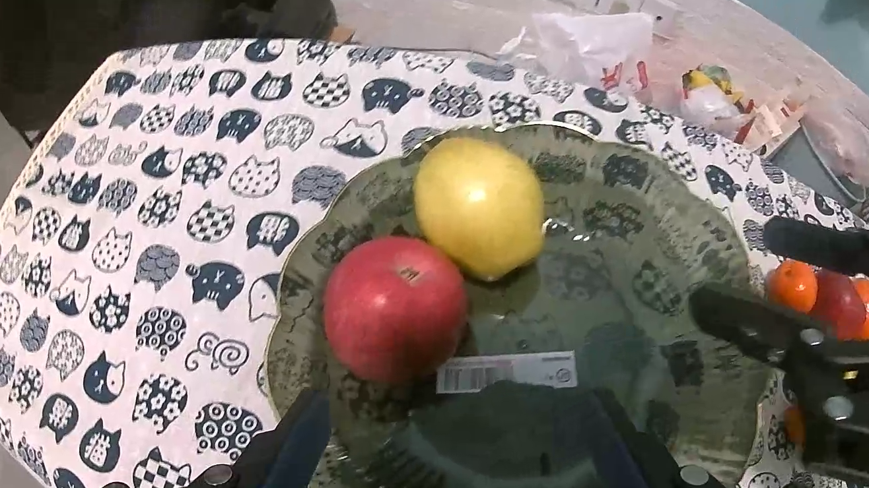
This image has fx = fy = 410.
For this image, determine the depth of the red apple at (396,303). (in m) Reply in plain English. About 0.170 m from the camera.
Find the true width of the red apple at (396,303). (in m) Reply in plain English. Roughly 0.065 m.
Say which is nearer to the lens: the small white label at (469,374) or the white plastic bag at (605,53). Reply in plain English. It's the small white label.
